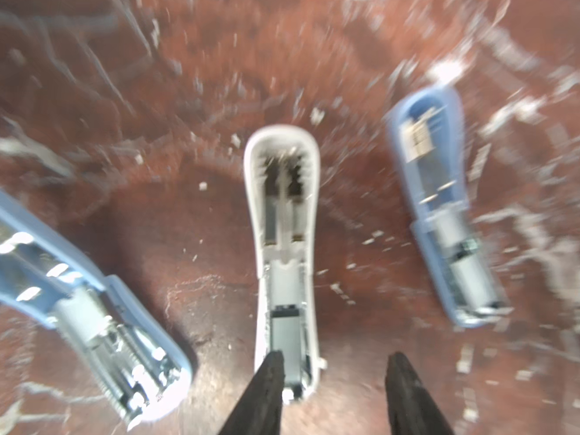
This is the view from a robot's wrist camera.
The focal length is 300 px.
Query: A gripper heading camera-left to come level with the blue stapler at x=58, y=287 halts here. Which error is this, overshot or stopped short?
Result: stopped short
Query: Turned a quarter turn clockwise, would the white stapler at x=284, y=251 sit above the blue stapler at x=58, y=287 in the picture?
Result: no
